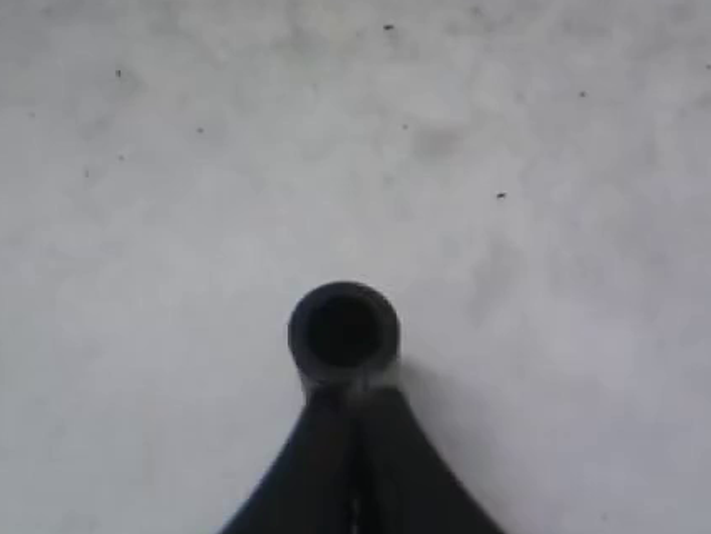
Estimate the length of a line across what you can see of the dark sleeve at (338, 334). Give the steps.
Actual size ≈ 1.8 cm
Edges: (290, 350), (396, 315)
Apparent size = √((396 − 290)² + (350 − 315)²) = 112 px
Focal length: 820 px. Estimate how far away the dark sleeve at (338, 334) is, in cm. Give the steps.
Distance from the camera = focal length × actual size ÷ apparent size = 820 × 1.8 ÷ 112 = 13.2 cm
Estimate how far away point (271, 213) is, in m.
0.174
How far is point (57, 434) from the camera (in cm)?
15.4
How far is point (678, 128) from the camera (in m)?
0.181
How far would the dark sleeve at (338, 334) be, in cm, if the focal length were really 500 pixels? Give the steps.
Distance from the camera = focal length × actual size ÷ apparent size = 500 × 1.8 ÷ 112 = 8.0 cm
